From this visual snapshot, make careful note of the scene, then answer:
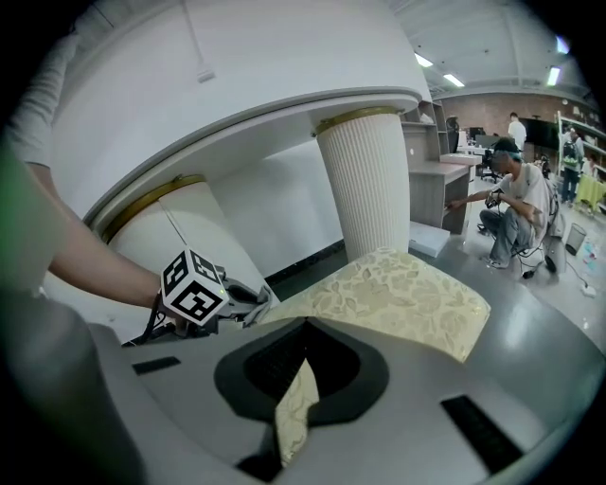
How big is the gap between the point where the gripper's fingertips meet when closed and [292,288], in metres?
0.817

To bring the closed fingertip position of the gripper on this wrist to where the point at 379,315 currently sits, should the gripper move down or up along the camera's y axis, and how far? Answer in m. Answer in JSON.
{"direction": "down", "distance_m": 0.044}

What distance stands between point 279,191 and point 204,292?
695 millimetres

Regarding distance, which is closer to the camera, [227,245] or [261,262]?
[227,245]

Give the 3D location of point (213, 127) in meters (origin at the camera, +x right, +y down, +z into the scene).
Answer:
(-0.151, -0.193, 0.171)

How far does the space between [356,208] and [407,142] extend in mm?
1060

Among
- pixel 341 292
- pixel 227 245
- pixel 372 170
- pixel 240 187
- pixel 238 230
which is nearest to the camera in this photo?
pixel 341 292

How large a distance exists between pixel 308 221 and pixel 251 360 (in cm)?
85.4

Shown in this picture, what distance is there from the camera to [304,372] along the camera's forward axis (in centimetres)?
14.1

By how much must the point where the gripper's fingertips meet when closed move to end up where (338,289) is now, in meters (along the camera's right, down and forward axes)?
(0.065, 0.024, 0.131)

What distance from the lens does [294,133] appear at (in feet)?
1.201

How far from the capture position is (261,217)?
77.7 cm

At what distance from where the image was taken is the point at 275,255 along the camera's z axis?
89.1 cm

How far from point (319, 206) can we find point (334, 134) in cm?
53.5

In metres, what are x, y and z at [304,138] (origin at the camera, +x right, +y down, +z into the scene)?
(-0.003, -0.435, 0.507)

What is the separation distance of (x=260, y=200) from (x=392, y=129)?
660 millimetres

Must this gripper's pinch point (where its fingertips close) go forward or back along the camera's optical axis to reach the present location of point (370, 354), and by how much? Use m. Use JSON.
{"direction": "back", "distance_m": 0.056}

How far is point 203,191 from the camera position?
352 millimetres

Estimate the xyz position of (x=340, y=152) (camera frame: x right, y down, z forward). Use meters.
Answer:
(0.102, -0.266, 0.365)

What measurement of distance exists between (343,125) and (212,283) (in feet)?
1.487

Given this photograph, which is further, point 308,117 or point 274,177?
point 274,177

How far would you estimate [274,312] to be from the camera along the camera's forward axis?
24.1cm

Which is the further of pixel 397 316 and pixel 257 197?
pixel 257 197

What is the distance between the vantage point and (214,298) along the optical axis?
0.546ft

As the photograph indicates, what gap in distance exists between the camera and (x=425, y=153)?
951 millimetres

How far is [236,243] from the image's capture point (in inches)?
18.33

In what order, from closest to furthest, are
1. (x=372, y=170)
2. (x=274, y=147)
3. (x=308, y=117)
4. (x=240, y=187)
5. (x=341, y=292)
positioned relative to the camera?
1. (x=341, y=292)
2. (x=308, y=117)
3. (x=372, y=170)
4. (x=274, y=147)
5. (x=240, y=187)
